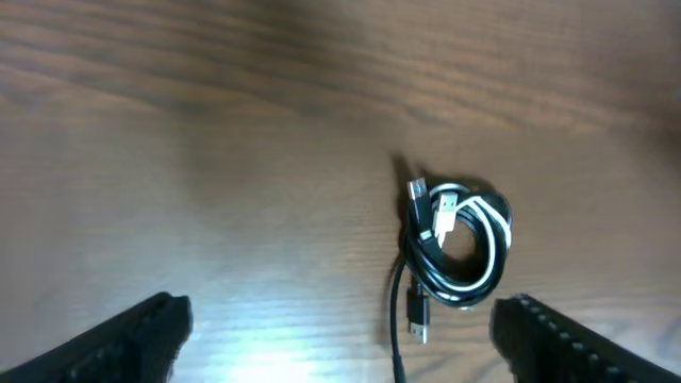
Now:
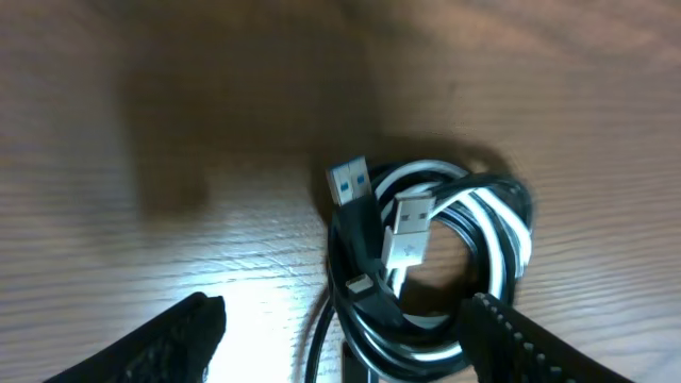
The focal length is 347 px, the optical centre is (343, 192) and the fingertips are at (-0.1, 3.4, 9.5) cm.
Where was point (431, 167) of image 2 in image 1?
[453, 187]
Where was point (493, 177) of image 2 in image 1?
[485, 191]
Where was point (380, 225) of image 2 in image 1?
[429, 211]
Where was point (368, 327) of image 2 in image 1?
[428, 261]
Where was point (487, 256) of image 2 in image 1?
[486, 237]
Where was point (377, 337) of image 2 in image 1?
[432, 268]
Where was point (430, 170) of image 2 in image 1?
[453, 188]
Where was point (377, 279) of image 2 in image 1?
[433, 234]
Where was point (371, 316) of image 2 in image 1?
[430, 256]
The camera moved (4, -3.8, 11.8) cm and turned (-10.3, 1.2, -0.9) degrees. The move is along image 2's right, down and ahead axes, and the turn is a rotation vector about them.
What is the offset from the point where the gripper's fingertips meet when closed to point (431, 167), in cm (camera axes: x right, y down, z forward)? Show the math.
Same point in image 1: (453, 187)
Lens distortion: small
With the camera's turn undone = (453, 187) rotated by (10.3, -1.2, 0.9) degrees = (448, 126)
Disparity in y = 126 - 167 = -41 px
Pixels from centre = 126 - 192 = -66 px
Depth = (focal length * move down - pixels from centre * move ahead) / disparity = (347 * (-3.8) - (-66) * 11.8) / (-41) = (-1318.6 - (-778.8)) / (-41) = -539.8 / (-41) = 13.2 cm
Right of the camera = (x - centre x) * depth / focal length = (431 - 343) * 13.2 / 347 = 3.3 cm
Down from the camera = (y - centre y) * depth / focal length = (167 - 192) * 13.2 / 347 = -1.0 cm
Offset = (right, down, depth) - fingertips = (3.3, -1.0, 13.2) - (-0.1, 3.4, 9.5) = (3.4, -4.4, 3.7) cm
Between the fingers? no
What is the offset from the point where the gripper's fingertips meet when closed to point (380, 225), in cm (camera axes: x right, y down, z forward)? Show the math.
Same point in image 1: (429, 211)
Lens distortion: small
With the camera's turn undone = (429, 211) rotated by (10.3, -1.2, 0.9) degrees = (422, 150)
Disparity in y = 150 - 225 = -75 px
Pixels from centre = 150 - 192 = -42 px
Depth = (focal length * move down - pixels from centre * move ahead) / disparity = (347 * (-3.8) - (-42) * 11.8) / (-75) = (-1318.6 - (-495.6)) / (-75) = -823 / (-75) = 11.0 cm
Right of the camera = (x - centre x) * depth / focal length = (380 - 343) * 11.0 / 347 = 1.2 cm
Down from the camera = (y - centre y) * depth / focal length = (225 - 192) * 11.0 / 347 = 1.0 cm
Offset = (right, down, depth) - fingertips = (1.2, 1.0, 11.0) - (-0.1, 3.4, 9.5) = (1.3, -2.4, 1.5) cm
Between the fingers? no
